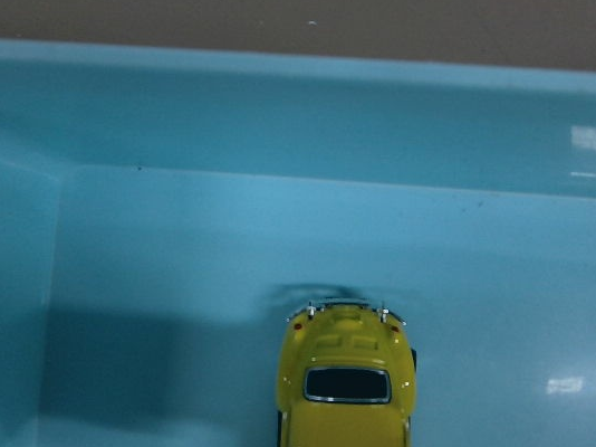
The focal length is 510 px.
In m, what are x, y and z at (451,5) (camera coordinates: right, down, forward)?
(0.061, -0.087, 0.203)

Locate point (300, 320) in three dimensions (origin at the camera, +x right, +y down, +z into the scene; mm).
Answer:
(1, 31, 168)

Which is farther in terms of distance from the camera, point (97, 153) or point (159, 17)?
point (159, 17)

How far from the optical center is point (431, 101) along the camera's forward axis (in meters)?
0.116

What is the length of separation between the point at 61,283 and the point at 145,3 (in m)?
0.118

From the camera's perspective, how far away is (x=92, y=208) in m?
0.206

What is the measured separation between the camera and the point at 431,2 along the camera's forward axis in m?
0.203

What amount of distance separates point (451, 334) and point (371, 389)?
6.2cm

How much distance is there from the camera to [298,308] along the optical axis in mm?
200

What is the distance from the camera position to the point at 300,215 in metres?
0.201

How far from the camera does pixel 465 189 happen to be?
0.198 metres

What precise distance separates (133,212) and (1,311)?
5.7cm

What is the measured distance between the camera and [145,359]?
0.667 feet

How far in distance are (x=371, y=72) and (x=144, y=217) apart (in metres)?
0.128

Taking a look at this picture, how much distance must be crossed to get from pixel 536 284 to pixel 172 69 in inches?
6.14

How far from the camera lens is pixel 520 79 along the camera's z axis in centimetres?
10.5

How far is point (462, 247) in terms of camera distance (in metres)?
0.197

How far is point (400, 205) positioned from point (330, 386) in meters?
0.080

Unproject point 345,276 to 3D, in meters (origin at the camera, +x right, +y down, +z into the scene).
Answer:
(0.018, 0.020, 0.199)
